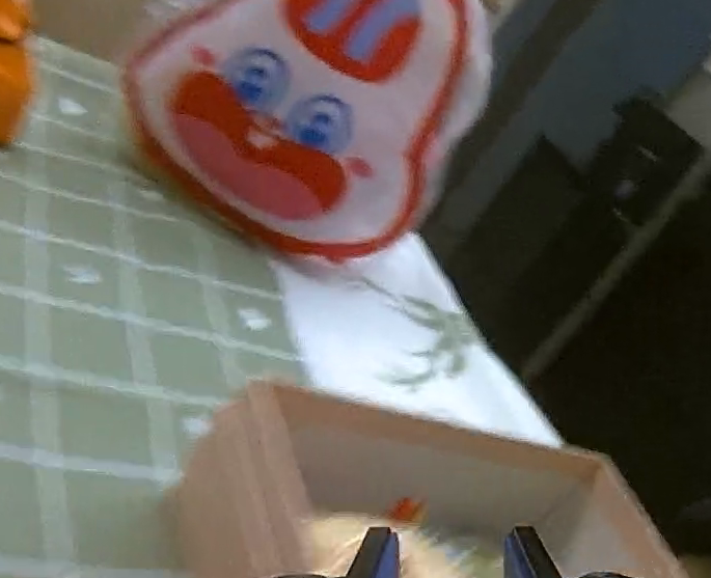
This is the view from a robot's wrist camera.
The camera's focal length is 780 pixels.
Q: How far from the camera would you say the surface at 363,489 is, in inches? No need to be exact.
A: ~12 inches.
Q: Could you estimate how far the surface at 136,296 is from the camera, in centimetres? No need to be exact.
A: ~38 centimetres.
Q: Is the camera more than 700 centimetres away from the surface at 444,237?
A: No.
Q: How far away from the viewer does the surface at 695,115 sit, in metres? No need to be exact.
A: ~2.21 metres.
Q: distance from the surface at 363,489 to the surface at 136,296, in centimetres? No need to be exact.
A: ~15 centimetres.
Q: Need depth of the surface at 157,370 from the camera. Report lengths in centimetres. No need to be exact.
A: ~34 centimetres.
